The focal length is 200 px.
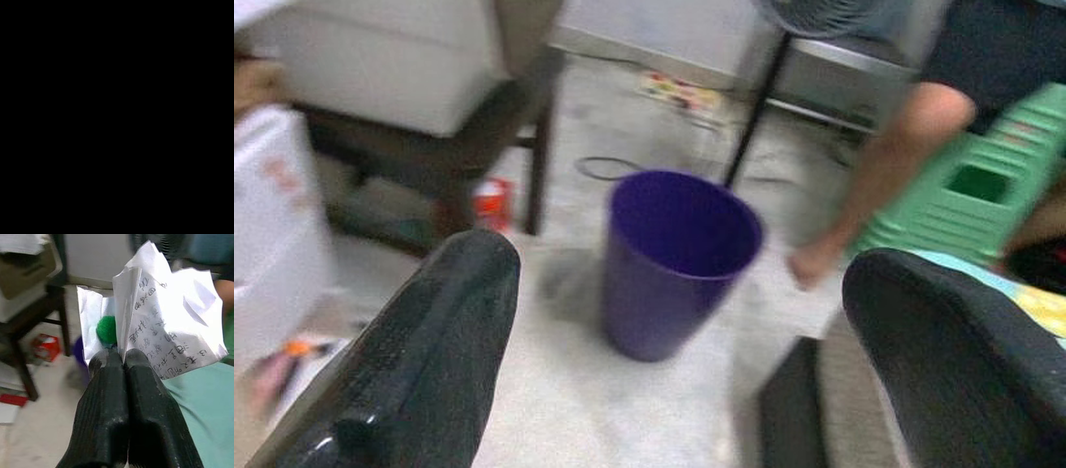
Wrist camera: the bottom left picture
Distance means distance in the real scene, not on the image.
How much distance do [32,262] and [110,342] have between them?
747mm

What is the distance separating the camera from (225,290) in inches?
33.38

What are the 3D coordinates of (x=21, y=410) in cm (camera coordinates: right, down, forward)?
(-46.7, 28.8, 94.4)

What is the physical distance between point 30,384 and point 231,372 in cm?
79.9

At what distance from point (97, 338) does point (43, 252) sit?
80.4 centimetres

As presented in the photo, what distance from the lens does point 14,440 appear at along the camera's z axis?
0.841 meters

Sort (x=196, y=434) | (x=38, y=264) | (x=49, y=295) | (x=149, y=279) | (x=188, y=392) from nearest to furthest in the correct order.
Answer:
(x=149, y=279) → (x=196, y=434) → (x=188, y=392) → (x=38, y=264) → (x=49, y=295)

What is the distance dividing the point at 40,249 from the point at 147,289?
76.3 cm

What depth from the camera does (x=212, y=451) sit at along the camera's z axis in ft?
1.367

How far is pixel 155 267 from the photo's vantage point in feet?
0.373

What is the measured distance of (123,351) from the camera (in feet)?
0.311

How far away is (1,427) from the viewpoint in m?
0.876

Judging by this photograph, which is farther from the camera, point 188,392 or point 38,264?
point 38,264

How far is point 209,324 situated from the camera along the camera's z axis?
4.60 inches

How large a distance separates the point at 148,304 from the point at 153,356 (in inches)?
1.16

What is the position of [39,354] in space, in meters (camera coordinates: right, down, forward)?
(-0.472, 0.022, 1.180)

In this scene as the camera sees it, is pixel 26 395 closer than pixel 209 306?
No

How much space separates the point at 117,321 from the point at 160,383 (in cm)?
5.0

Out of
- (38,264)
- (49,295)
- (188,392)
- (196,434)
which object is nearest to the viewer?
(196,434)

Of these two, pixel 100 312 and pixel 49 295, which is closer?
pixel 100 312

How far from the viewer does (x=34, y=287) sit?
2.709 feet

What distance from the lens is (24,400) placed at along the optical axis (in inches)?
37.63

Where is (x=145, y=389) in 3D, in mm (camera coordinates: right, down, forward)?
(9, 12, 64)
